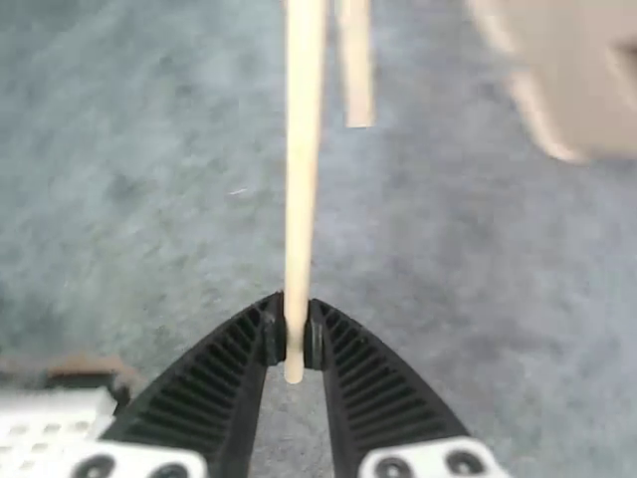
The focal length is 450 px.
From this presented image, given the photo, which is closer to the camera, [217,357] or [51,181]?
[217,357]

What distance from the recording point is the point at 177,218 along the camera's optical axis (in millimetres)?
175

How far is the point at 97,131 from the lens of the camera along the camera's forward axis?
16.4 cm

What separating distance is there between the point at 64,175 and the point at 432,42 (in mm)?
150

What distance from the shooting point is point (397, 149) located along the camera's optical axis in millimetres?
186

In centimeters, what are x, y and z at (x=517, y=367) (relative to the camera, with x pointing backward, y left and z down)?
(-22.1, -9.3, 6.3)

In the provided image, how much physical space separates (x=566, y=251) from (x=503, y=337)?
0.05m

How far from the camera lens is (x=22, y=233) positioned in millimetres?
166

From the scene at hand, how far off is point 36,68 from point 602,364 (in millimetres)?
282

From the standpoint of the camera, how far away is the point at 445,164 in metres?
0.19

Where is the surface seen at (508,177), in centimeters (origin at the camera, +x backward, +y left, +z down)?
(-19.9, -7.9, -2.7)

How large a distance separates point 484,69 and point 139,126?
0.14m

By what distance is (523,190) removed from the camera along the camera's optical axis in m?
0.20

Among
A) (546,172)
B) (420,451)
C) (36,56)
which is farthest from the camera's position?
(546,172)

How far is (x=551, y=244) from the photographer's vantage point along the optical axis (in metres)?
0.21

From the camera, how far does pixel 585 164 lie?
20.5cm

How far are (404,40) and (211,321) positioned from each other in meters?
0.14

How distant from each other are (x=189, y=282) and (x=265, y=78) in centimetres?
8.5

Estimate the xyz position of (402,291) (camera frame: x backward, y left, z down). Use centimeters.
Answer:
(-20.0, -3.3, 2.3)

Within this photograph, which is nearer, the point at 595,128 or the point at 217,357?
the point at 217,357

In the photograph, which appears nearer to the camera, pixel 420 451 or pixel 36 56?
pixel 420 451

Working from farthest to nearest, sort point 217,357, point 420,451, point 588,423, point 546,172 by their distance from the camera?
point 588,423
point 546,172
point 217,357
point 420,451

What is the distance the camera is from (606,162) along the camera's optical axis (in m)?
0.21
